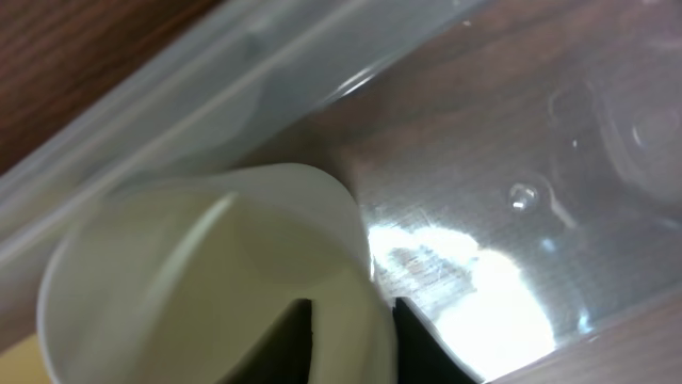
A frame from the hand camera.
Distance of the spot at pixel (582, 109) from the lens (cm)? approx. 14.1 centimetres
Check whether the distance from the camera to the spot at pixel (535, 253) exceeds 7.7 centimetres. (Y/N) Y
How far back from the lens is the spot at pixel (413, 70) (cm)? approx. 13.9 centimetres
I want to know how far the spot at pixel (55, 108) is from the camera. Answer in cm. approx. 14.9 centimetres
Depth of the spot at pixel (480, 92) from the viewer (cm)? approx. 14.1 centimetres
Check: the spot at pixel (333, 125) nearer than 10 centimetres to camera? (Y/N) N
